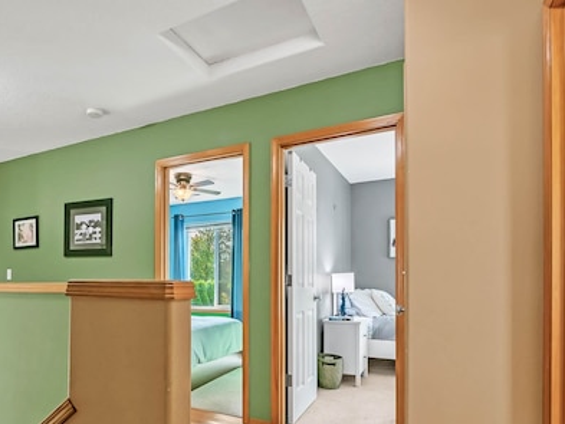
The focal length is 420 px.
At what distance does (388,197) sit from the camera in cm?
681

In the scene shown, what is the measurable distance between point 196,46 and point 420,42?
135 centimetres

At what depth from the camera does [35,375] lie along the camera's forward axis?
1803mm

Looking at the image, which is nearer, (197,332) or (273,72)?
(273,72)

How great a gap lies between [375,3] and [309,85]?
0.87m

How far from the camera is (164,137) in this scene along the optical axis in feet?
11.8

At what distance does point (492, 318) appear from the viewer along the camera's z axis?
1765mm

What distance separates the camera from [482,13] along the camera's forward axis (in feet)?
6.33

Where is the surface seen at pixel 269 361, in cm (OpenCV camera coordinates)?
(-10, 106, 292)

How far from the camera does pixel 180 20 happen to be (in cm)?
221

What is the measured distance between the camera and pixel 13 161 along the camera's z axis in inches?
174

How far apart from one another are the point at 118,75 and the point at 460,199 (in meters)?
2.20

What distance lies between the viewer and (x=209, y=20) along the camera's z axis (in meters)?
2.43

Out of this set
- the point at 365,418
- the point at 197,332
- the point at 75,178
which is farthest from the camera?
the point at 197,332

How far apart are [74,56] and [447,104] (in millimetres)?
2074

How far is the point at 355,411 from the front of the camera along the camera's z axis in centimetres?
339

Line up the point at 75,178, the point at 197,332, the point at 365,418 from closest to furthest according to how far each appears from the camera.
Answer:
1. the point at 365,418
2. the point at 75,178
3. the point at 197,332

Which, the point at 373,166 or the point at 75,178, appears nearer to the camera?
the point at 75,178

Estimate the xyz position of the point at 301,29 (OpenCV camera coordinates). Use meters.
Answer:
(0.08, -1.03, 2.57)

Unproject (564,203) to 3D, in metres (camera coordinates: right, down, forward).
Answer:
(0.96, -0.02, 1.67)

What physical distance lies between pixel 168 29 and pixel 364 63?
123 cm

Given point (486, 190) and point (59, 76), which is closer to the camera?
point (486, 190)

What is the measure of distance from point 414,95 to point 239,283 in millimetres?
5498
